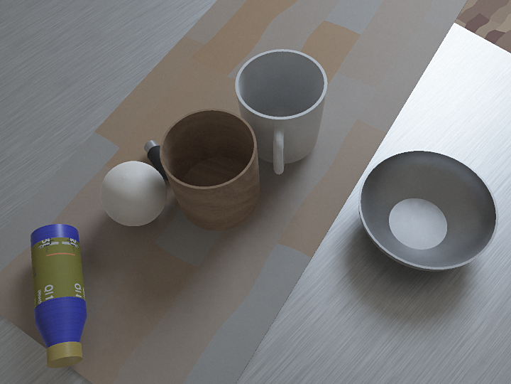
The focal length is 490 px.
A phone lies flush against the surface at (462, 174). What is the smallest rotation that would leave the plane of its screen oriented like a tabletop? 65 degrees.
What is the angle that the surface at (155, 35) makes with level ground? 0 degrees.
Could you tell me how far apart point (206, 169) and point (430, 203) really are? 24.2 centimeters.
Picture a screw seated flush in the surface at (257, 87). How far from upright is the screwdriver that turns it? 86 degrees.
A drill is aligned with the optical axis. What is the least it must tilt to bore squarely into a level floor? 30 degrees.
